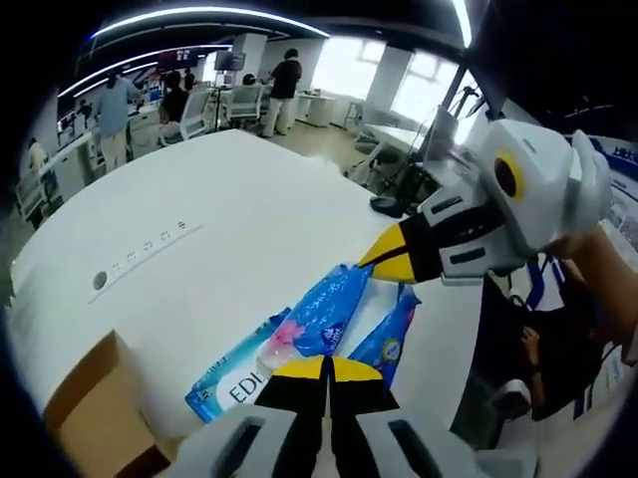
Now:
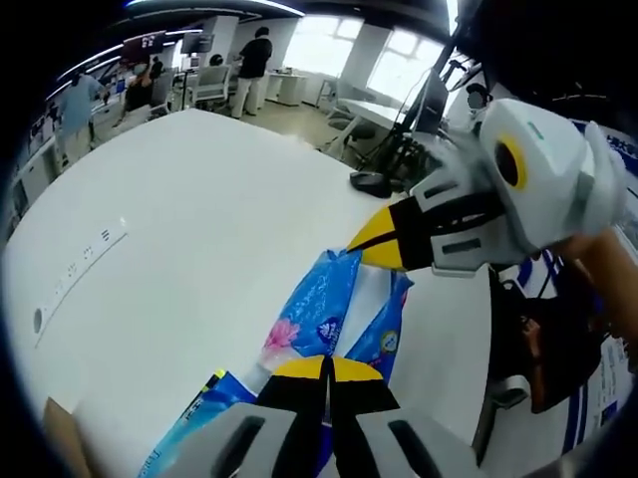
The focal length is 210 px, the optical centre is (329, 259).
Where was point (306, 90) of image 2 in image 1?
[334, 111]
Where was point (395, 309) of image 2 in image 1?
moved
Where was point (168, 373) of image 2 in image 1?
[238, 316]
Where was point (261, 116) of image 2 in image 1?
[291, 135]
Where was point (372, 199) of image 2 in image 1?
[387, 219]
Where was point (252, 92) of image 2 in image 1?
[283, 112]
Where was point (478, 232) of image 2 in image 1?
moved
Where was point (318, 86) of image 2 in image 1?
[345, 108]
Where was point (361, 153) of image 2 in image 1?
[385, 177]
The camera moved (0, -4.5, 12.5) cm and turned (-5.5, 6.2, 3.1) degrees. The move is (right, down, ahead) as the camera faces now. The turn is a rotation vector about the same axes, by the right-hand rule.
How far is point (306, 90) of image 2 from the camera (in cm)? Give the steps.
In image 1: (334, 111)
Lens distortion: too large to triangulate
Estimated depth ~ 314.7 cm
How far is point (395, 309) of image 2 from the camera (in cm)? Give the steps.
In image 1: it moved, so can't triangulate
Estimated depth ~ 14.6 cm
